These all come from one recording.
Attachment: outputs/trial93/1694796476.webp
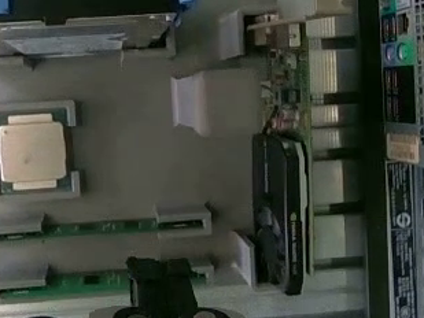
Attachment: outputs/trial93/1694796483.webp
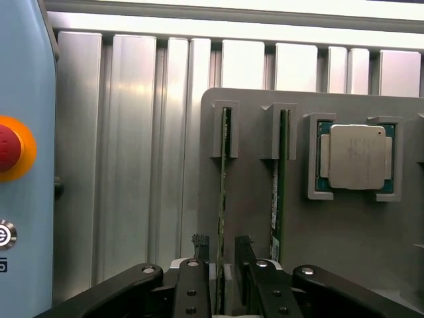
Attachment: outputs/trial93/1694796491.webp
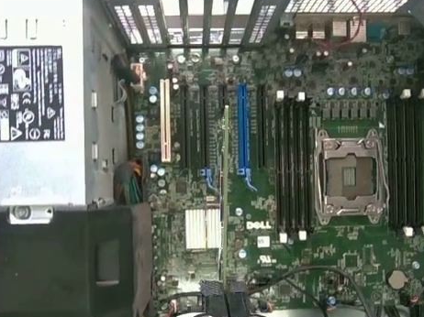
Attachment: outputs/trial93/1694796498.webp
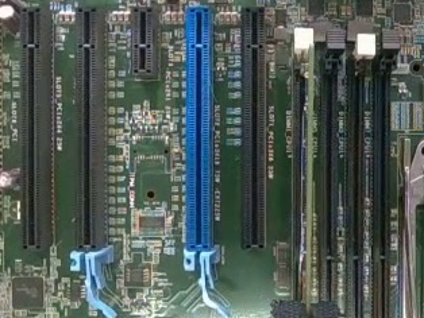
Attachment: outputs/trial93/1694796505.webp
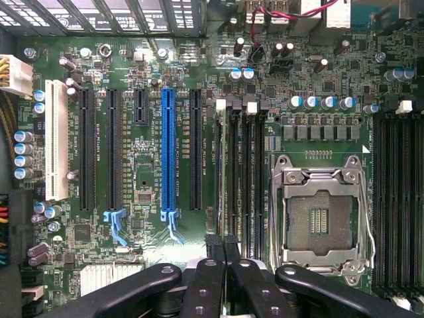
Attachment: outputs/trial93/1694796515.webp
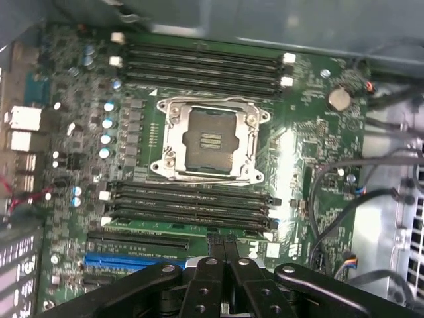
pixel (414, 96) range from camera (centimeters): 26.0
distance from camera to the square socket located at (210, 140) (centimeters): 23.7
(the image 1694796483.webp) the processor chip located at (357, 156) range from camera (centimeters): 17.2
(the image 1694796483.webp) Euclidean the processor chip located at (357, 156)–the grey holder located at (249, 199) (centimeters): 7.6
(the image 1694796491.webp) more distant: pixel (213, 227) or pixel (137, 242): pixel (213, 227)
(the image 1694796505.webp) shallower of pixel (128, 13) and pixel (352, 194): pixel (128, 13)
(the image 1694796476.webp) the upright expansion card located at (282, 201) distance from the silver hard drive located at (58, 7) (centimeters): 17.4
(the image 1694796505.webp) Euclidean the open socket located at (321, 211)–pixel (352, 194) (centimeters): 2.7
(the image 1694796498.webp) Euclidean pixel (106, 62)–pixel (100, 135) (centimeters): 2.8
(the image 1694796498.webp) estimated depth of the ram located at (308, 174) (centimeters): 20.0
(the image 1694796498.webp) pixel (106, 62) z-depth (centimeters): 21.1
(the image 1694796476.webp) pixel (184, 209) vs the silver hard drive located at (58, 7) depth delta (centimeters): 16.0
